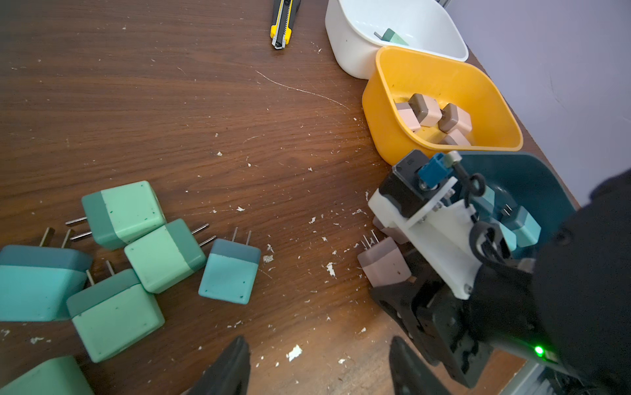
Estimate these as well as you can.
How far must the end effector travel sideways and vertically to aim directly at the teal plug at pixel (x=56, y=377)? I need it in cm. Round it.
Needs 16 cm to the left and 6 cm down to point at the teal plug at pixel (x=56, y=377).
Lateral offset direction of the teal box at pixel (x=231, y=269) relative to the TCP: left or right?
Left, that's it.
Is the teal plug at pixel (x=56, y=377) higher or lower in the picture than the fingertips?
The teal plug at pixel (x=56, y=377) is lower in the picture.
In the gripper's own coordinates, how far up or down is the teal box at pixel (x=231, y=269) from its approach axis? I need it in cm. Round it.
The up/down offset of the teal box at pixel (x=231, y=269) from the tool axis, in the gripper frame, is 4 cm down.
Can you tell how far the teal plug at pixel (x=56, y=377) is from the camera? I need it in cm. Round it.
Its depth is about 14 cm.
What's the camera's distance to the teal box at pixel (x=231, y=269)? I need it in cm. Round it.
It's about 19 cm away.
